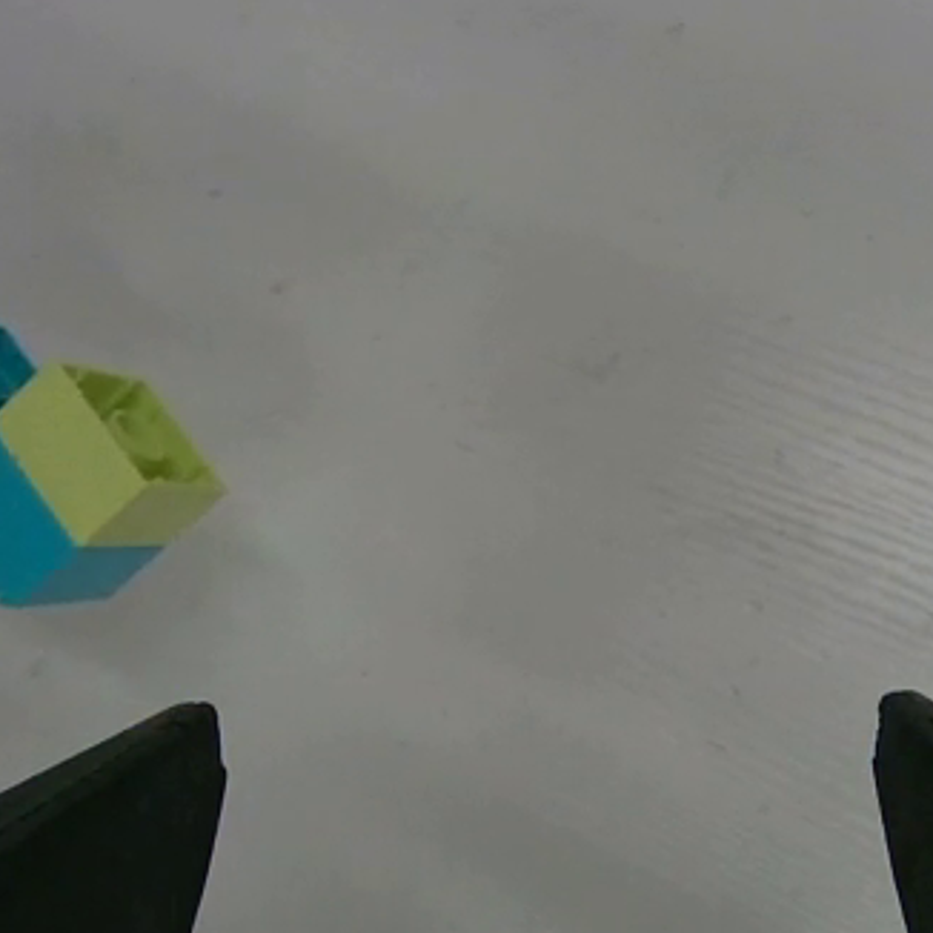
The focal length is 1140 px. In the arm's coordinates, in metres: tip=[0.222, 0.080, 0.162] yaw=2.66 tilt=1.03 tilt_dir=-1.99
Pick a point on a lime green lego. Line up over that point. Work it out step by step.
Lime green lego: at (87, 433)
Spot straight below the gripper: (636, 737)
Gap right in the picture ≈ -0.095 m
Gap up in the picture ≈ 0.057 m
Picture right, in the arm's axes = (cos(yaw), sin(yaw)) = (cos(2.66), sin(2.66)) = (-0.886, 0.463)
Picture up, in the arm's axes = (-sin(yaw), cos(yaw)) = (-0.463, -0.886)
Move = gap right × picture right + gap up × picture up = -0.095 × (-0.886, 0.463) + 0.057 × (-0.463, -0.886) = (0.058, -0.094) m
New position = tip + move = (0.222, 0.080) + (0.058, -0.094) = (0.280, -0.014) m
Distance to move = √(0.058² + (-0.094)²) = 0.110 m
Lined up before moving (within 0.02 m)? 0.110 ≥ 0.02, so no
